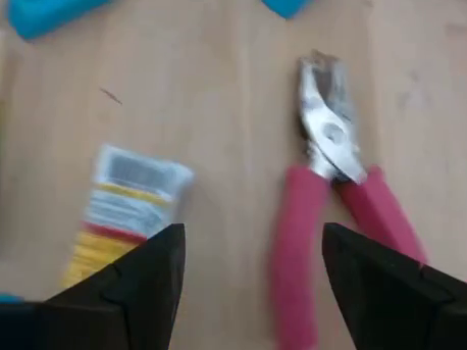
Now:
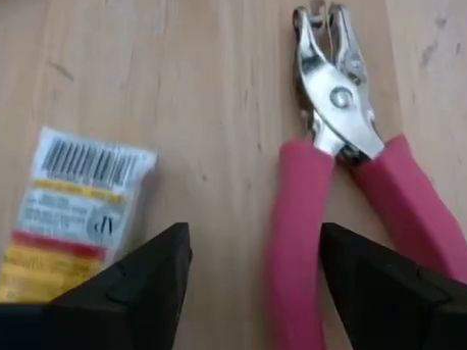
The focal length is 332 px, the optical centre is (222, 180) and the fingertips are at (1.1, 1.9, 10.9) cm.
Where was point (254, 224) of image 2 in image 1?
[263, 230]
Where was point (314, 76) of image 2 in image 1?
[312, 113]
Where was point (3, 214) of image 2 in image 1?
[71, 208]
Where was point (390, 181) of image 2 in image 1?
[366, 198]
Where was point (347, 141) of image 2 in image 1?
[336, 166]
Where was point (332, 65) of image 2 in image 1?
[327, 106]
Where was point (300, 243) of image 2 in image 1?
[297, 245]
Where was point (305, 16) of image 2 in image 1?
[308, 65]
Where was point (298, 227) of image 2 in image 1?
[298, 233]
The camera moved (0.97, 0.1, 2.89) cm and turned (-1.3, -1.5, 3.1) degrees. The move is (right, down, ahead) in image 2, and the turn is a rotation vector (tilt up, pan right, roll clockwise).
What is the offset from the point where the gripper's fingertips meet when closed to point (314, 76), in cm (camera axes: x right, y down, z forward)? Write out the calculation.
Same point in image 1: (312, 113)
Lens distortion: small
Corrected for the turn = (312, 113) rotated by (1.3, 1.5, -3.1) degrees = (318, 100)
Parallax in y = 100 - 76 = 24 px
Pixels from centre = 100 - 180 = -80 px
Depth = (focal length * move down - pixels from centre * move ahead) / parallax = (332 * 0.1 - (-80) * 2.89) / 24 = (33.2 - (-231.2)) / 24 = 264.4 / 24 = 11.0 cm
Right of the camera = (x - centre x) * depth / focal length = (314 - 222) * 11.0 / 332 = 3.0 cm
Down from the camera = (y - centre y) * depth / focal length = (76 - 180) * 11.0 / 332 = -3.4 cm
Offset = (right, down, depth) - fingertips = (3.0, -3.4, 11.0) - (1.1, 1.9, 10.9) = (1.9, -5.3, 0.1) cm
Between the fingers? no
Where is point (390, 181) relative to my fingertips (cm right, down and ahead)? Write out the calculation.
Same point in image 1: (366, 198)
Lens distortion: small
Corrected for the turn = (366, 198) rotated by (1.3, 1.5, -3.1) degrees = (377, 182)
Parallax in x = 377 - 390 = -13 px
Pixels from centre = 377 - 222 = 155 px
Depth = (focal length * move right - pixels from centre * move ahead) / parallax = (332 * 0.97 - 155 * 2.89) / (-13) = (322.04 - 447.95) / (-13) = -125.91 / (-13) = 9.7 cm
Right of the camera = (x - centre x) * depth / focal length = (390 - 222) * 9.7 / 332 = 4.9 cm
Down from the camera = (y - centre y) * depth / focal length = (181 - 180) * 9.7 / 332 = 0.0 cm
Offset = (right, down, depth) - fingertips = (4.9, 0.0, 9.7) - (1.1, 1.9, 10.9) = (3.8, -1.9, -1.2) cm
Between the fingers? no
